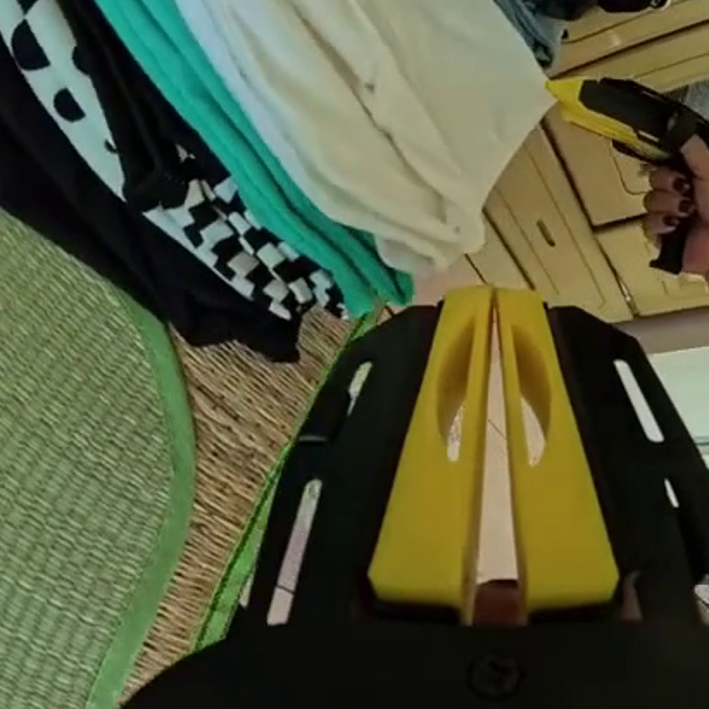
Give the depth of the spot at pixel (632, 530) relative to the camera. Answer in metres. around 0.062 m
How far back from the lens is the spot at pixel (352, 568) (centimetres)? around 6.9 cm
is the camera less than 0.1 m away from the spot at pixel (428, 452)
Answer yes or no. yes
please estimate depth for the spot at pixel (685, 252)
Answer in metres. around 0.268 m
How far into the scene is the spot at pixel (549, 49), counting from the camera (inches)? around 12.7 in
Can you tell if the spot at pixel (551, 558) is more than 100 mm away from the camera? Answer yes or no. no
